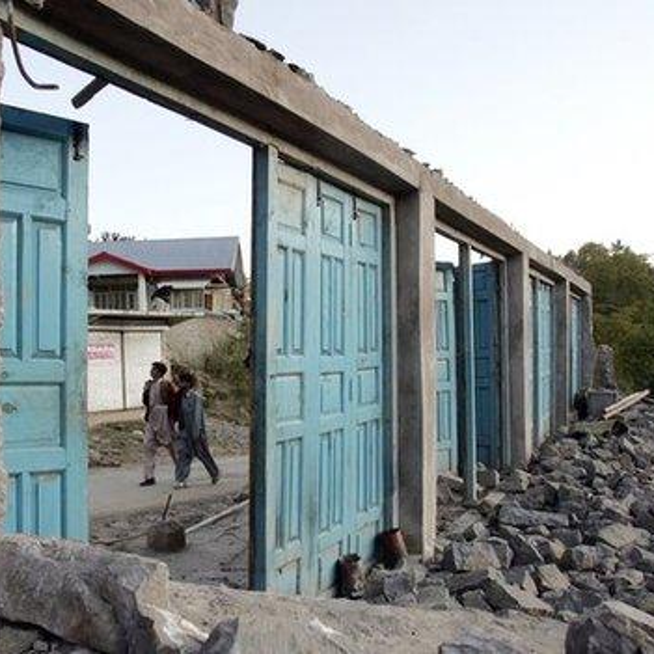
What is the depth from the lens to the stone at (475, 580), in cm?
464.8
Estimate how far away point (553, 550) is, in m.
5.371
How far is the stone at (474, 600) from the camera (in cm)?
440.6
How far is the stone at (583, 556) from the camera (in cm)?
520.7
